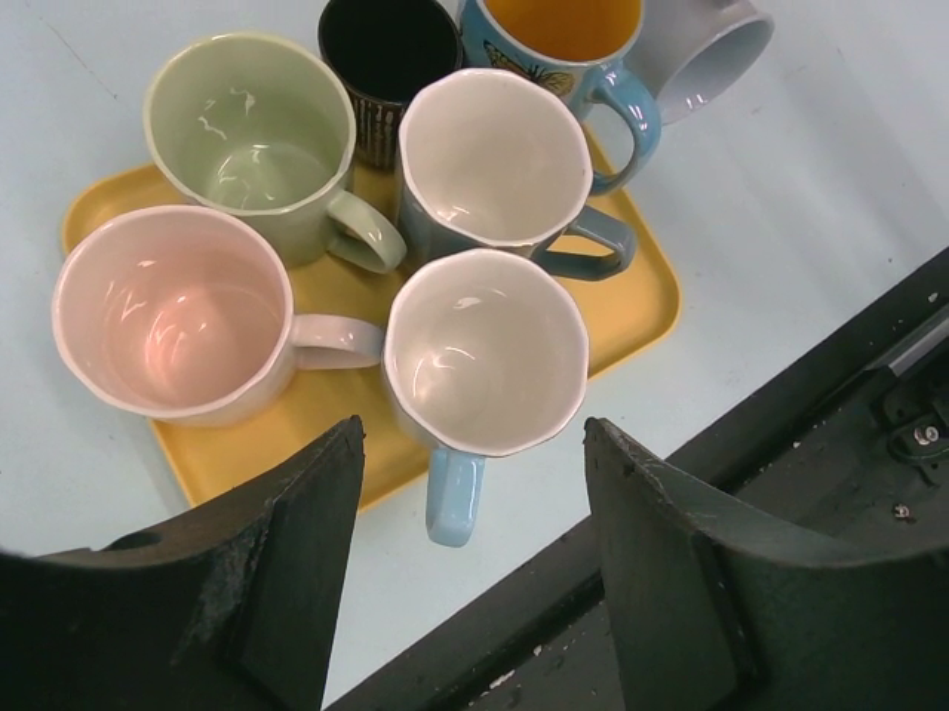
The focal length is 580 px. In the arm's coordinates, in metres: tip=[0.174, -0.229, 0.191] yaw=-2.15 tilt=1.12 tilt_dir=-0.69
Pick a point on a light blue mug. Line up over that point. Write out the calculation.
Light blue mug: at (568, 45)
Going straight down, the gripper lands at: (429, 451)
Error right in the image ≈ 0.075 m
Error up in the image ≈ 0.223 m
Image right, in the arm's axes = (cos(yaw), sin(yaw)) = (cos(-2.15), sin(-2.15)) = (-0.547, -0.837)
Image up, in the arm's axes = (-sin(yaw), cos(yaw)) = (0.837, -0.547)
Move = error right × image right + error up × image up = 0.075 × (-0.547, -0.837) + 0.223 × (0.837, -0.547) = (0.146, -0.185) m
New position = tip + move = (0.174, -0.229) + (0.146, -0.185) = (0.320, -0.414) m
Distance to move = √(0.146² + (-0.185)²) = 0.236 m
Lined up before the move (within 0.02 m)? 0.236 ≥ 0.02, so no
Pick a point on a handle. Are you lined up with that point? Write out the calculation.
Handle: at (455, 473)
Going straight down, the gripper lands at: (429, 451)
Error right in the image ≈ 0.009 m
Error up in the image ≈ -0.008 m
Image right, in the arm's axes = (cos(yaw), sin(yaw)) = (cos(-2.15), sin(-2.15)) = (-0.547, -0.837)
Image up, in the arm's axes = (-sin(yaw), cos(yaw)) = (0.837, -0.547)
Move = error right × image right + error up × image up = 0.009 × (-0.547, -0.837) + (-0.008) × (0.837, -0.547) = (-0.012, -0.003) m
New position = tip + move = (0.174, -0.229) + (-0.012, -0.003) = (0.162, -0.232) m
Distance to move = √((-0.012)² + (-0.003)²) = 0.012 m
Lined up (within 0.02 m)? 0.012 < 0.02, so yes
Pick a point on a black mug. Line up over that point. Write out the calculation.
Black mug: at (387, 48)
Going straight down, the gripper lands at: (429, 451)
Error right in the image ≈ -0.022 m
Error up in the image ≈ 0.209 m
Image right, in the arm's axes = (cos(yaw), sin(yaw)) = (cos(-2.15), sin(-2.15)) = (-0.547, -0.837)
Image up, in the arm's axes = (-sin(yaw), cos(yaw)) = (0.837, -0.547)
Move = error right × image right + error up × image up = -0.022 × (-0.547, -0.837) + 0.209 × (0.837, -0.547) = (0.187, -0.096) m
New position = tip + move = (0.174, -0.229) + (0.187, -0.096) = (0.361, -0.325) m
Distance to move = √(0.187² + (-0.096)²) = 0.210 m
Lined up before the move (within 0.02 m)? 0.210 ≥ 0.02, so no
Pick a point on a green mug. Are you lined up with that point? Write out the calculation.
Green mug: at (248, 117)
Going straight down, the gripper lands at: (429, 451)
Error right in the image ≈ -0.092 m
Error up in the image ≈ 0.176 m
Image right, in the arm's axes = (cos(yaw), sin(yaw)) = (cos(-2.15), sin(-2.15)) = (-0.547, -0.837)
Image up, in the arm's axes = (-sin(yaw), cos(yaw)) = (0.837, -0.547)
Move = error right × image right + error up × image up = -0.092 × (-0.547, -0.837) + 0.176 × (0.837, -0.547) = (0.198, -0.019) m
New position = tip + move = (0.174, -0.229) + (0.198, -0.019) = (0.372, -0.248) m
Distance to move = √(0.198² + (-0.019)²) = 0.199 m
Lined up (within 0.02 m)? 0.199 ≥ 0.02, so no
